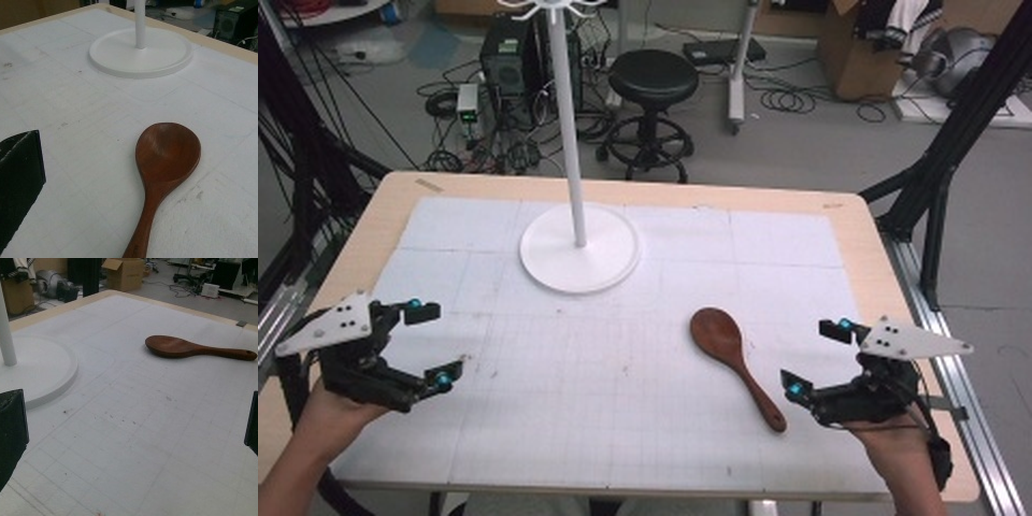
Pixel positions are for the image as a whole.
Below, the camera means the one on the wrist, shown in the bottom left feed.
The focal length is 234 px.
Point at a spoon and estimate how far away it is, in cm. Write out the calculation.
Location: (197, 348)
Edge pixels: (145, 344), (255, 357)
Size in pixels = √((255 − 145)² + (357 − 344)²) = 111 px
Real size ≈ 21.0 cm
Depth = focal length × real size ÷ size in pixels = 234 × 21.0 ÷ 111 = 44.3 cm
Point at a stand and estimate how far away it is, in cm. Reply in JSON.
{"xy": [6, 368], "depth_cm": 35.2}
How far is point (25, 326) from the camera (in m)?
0.499
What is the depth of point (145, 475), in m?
0.234
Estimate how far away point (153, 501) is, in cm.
21.3
